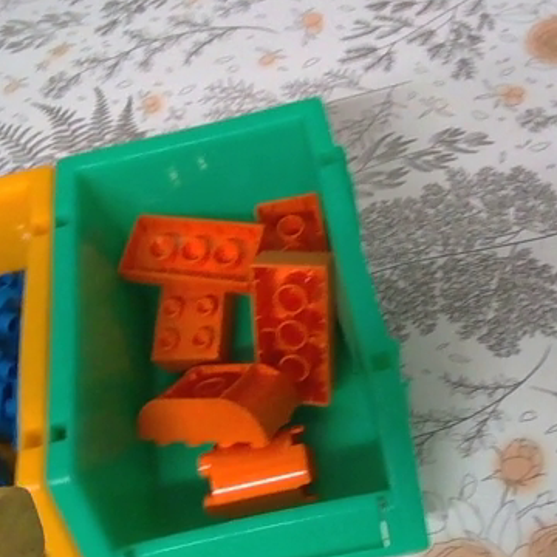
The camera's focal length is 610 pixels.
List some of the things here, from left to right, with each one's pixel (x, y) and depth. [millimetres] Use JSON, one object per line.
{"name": "orange toy brick", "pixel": [160, 249], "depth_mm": 284}
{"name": "orange toy brick", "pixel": [194, 321], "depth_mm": 281}
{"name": "orange toy brick", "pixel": [243, 480], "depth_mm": 235}
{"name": "orange toy brick", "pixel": [246, 404], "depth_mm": 232}
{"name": "orange toy brick", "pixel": [291, 291], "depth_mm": 248}
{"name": "orange toy brick", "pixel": [296, 225], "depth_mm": 294}

